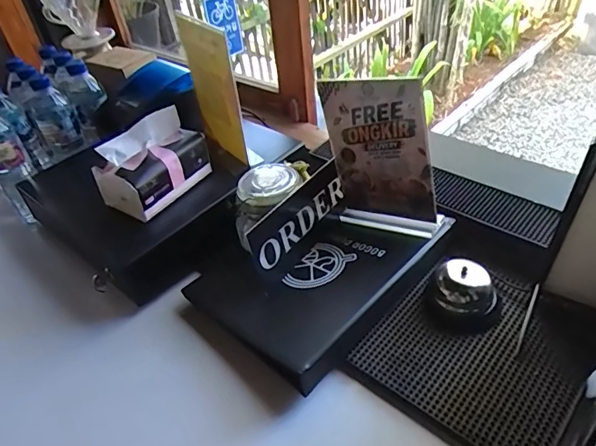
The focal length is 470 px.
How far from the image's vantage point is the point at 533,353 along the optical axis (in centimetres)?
55.1

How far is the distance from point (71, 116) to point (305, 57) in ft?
1.433

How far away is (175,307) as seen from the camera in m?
0.657

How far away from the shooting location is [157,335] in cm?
67.1

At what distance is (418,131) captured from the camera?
582 millimetres

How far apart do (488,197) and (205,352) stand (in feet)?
1.518

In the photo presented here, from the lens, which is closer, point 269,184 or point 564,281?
point 564,281

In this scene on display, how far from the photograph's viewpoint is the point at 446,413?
1.710 ft

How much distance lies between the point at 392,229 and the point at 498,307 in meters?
0.171

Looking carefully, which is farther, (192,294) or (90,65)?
(90,65)

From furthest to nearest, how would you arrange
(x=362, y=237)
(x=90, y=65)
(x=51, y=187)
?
(x=90, y=65) > (x=51, y=187) > (x=362, y=237)

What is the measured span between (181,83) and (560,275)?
636 mm

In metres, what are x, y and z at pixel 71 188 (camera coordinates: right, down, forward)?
(-0.351, -0.054, 0.726)

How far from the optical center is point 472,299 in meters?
0.576

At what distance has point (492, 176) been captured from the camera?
792 mm

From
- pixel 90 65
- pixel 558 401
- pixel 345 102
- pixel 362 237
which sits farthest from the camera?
pixel 90 65

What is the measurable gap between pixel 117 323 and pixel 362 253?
1.187 feet

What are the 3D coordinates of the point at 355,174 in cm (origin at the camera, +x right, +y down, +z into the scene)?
(8.4, -7.1, 68.6)

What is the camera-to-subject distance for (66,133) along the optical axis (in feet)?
2.633

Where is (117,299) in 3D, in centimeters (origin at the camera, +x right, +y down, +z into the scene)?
(-26.3, 11.1, 68.2)

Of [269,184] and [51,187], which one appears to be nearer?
[269,184]

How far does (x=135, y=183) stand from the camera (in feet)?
2.071

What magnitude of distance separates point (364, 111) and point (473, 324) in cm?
30.4
